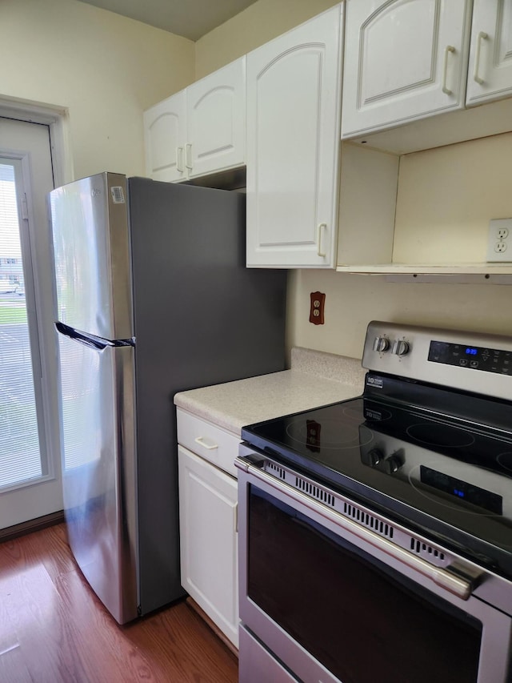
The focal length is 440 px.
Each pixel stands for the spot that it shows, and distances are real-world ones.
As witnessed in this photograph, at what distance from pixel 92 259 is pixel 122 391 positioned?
0.46 m

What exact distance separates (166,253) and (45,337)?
1.08 m

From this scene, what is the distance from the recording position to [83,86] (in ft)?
6.63

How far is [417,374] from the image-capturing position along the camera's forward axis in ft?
4.37

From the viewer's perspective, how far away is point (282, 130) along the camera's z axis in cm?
141

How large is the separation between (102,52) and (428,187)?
65.5 inches

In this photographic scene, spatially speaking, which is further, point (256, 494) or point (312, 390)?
point (312, 390)

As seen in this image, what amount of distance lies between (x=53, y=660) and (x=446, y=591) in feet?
4.73

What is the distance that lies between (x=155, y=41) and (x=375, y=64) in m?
1.54

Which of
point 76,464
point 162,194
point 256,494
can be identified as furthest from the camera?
point 76,464

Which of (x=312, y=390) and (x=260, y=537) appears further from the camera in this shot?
(x=312, y=390)

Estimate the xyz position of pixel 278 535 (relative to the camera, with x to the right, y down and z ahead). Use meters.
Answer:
(0.06, 0.50, 1.13)

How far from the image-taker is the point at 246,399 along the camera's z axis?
4.97ft

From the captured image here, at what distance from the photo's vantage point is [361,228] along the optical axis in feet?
4.53

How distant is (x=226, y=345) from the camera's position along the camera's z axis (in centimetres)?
173

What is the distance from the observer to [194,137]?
180cm

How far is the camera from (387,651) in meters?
0.88

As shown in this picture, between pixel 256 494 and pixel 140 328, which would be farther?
pixel 140 328

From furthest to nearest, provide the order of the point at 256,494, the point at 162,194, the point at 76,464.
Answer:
the point at 76,464, the point at 162,194, the point at 256,494

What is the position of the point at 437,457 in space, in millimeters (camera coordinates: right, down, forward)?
(434, 278, 1053)

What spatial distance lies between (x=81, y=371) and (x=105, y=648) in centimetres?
99

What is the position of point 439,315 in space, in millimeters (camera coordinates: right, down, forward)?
(586, -84, 1403)

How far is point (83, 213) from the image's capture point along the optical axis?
149 centimetres
